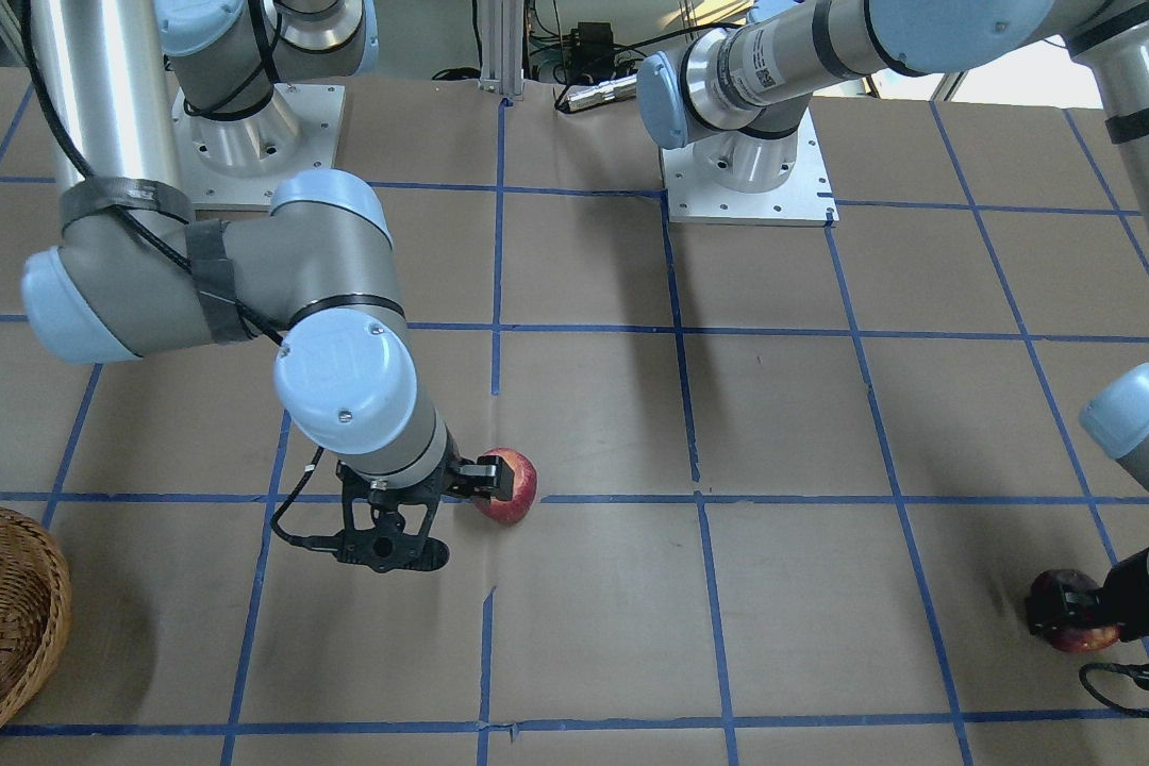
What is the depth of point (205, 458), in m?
0.863
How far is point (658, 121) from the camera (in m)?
0.947
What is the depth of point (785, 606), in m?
0.805
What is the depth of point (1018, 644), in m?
0.800
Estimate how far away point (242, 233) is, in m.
0.471
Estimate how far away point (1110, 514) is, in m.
0.877
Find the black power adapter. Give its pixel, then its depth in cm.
(590, 49), 222.0 cm
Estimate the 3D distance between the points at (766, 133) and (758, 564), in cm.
58.4
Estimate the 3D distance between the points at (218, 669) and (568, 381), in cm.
49.9
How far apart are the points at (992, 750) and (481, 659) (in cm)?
52.2
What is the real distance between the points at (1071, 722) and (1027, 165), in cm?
83.3
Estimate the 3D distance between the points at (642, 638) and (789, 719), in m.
0.165
